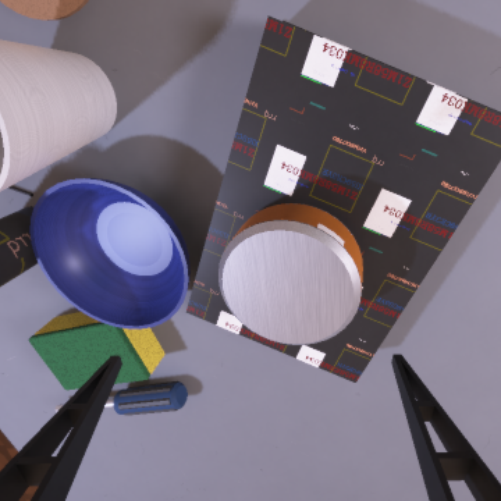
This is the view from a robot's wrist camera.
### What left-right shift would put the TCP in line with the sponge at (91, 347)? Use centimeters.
About 15.7 cm to the left.

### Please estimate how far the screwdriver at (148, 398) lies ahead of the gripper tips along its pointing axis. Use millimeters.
It's 140 mm.

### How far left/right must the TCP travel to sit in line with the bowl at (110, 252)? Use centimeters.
Looks like 13.3 cm to the left.

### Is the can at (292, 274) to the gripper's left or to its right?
Going by the photo, right.

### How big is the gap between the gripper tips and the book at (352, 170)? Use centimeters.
Estimated at 12.1 cm.

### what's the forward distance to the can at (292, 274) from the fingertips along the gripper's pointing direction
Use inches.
About 2.8 in along the axis.

